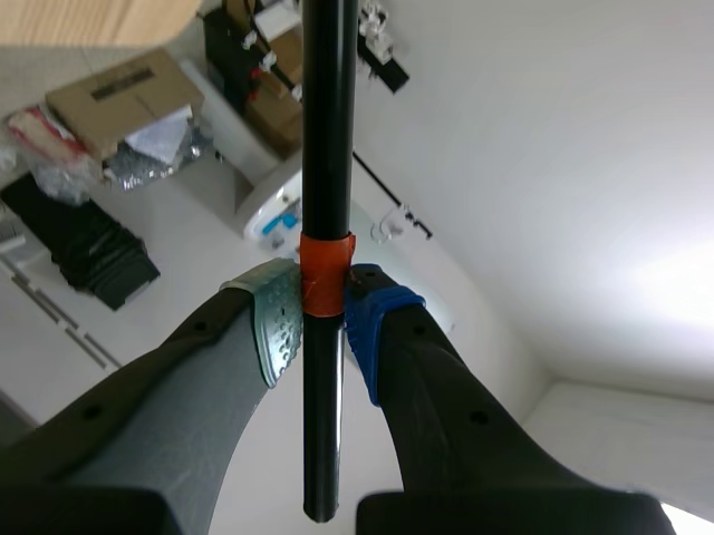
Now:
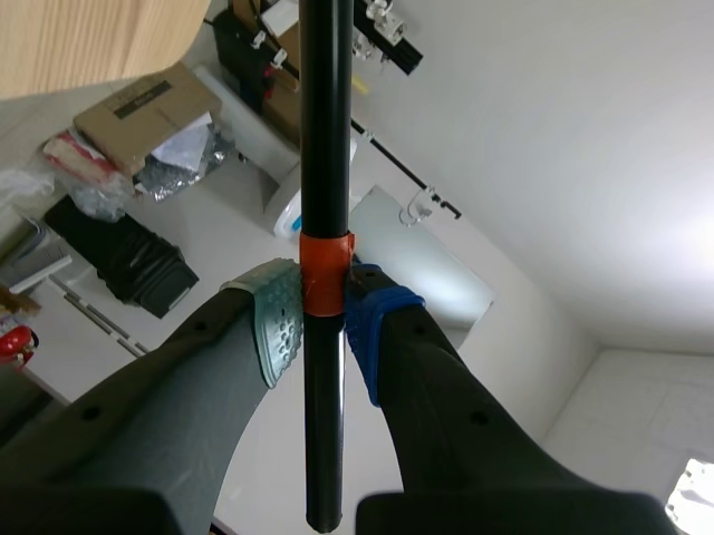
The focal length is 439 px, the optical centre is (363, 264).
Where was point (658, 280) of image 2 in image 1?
[612, 317]
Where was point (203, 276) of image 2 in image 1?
[165, 272]
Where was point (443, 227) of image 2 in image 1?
[413, 247]
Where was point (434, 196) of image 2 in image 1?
[408, 214]
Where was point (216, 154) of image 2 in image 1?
[193, 149]
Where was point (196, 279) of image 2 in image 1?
[157, 273]
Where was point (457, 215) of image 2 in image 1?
[429, 235]
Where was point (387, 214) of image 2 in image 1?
[359, 228]
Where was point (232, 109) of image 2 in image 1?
[214, 106]
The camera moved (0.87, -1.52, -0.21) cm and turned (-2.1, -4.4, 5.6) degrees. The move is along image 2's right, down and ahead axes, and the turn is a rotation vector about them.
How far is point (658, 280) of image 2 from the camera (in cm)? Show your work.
Match in image 1: (612, 317)
Lens distortion: small
Corrected for the turn = (612, 317) rotated by (2.1, 4.4, -5.6) degrees = (661, 276)
Disparity in y = 276 - 280 = -4 px, too small to triangulate
Estimated depth ≈ 173.2 cm
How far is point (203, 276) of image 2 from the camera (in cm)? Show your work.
Match in image 1: (165, 272)
Lens distortion: small
Corrected for the turn = (165, 272) rotated by (2.1, 4.4, -5.6) degrees = (205, 273)
Disparity in y = 273 - 276 = -3 px, too small to triangulate
Estimated depth ≈ 207.3 cm
